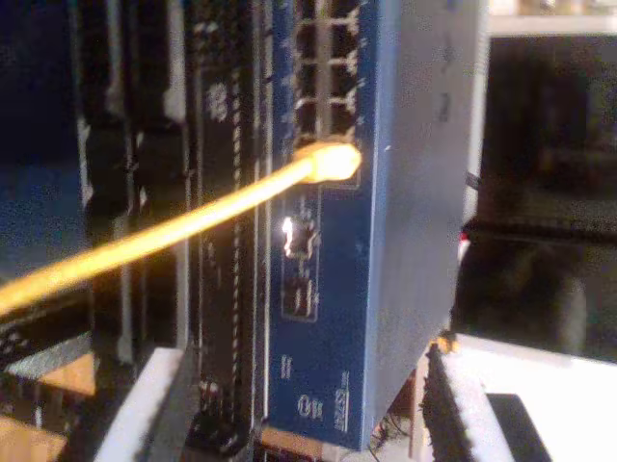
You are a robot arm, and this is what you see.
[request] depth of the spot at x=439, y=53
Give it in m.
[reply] 0.293 m
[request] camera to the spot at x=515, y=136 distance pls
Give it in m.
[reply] 0.863 m
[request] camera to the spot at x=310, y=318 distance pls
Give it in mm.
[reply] 242 mm
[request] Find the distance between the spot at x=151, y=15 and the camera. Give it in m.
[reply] 0.227 m
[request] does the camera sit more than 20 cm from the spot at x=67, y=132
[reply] yep
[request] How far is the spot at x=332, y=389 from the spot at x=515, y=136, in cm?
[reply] 71.1 cm
